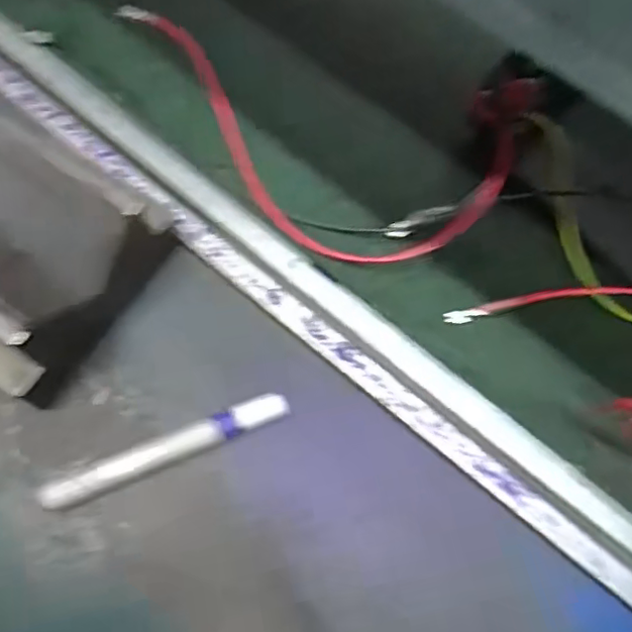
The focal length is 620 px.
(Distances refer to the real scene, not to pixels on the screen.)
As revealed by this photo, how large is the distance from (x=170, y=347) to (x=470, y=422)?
0.637 feet

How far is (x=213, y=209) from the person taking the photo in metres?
0.42

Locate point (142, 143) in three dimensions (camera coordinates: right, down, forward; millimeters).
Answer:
(-124, -123, 442)

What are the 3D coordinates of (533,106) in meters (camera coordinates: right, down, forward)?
(0.134, -0.129, 0.380)

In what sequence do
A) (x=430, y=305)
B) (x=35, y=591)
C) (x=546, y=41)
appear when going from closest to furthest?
1. (x=546, y=41)
2. (x=35, y=591)
3. (x=430, y=305)

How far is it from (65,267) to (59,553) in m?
0.16

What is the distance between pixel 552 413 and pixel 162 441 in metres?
0.24

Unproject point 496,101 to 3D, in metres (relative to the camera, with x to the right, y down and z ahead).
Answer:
(0.111, -0.132, 0.380)

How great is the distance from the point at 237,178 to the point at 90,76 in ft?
0.47

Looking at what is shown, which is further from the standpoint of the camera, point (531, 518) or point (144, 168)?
point (144, 168)

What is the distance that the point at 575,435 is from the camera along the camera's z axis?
1.263ft

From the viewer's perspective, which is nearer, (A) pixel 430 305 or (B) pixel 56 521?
(B) pixel 56 521

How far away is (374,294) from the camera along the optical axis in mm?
408

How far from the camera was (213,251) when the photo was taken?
1.356ft

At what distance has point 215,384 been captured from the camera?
38.7cm

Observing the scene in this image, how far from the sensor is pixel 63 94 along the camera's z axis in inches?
17.82

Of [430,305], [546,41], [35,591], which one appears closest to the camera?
[546,41]

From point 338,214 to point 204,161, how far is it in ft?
0.34

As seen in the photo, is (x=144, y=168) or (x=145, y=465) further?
(x=144, y=168)

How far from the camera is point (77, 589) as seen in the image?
345 mm

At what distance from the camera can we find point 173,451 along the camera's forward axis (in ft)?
1.17

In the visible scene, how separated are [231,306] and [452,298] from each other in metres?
0.14

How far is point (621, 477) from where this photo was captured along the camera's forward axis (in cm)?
37.3
